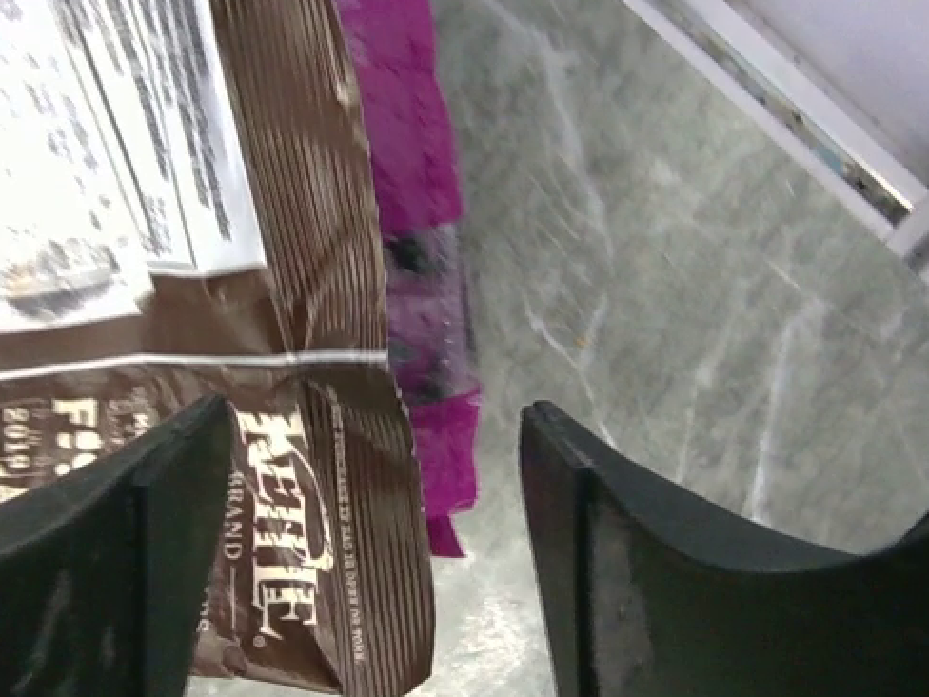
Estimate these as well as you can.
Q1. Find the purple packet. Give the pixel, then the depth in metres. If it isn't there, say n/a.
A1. (400, 82), 0.185 m

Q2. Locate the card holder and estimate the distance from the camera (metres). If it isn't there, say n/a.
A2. n/a

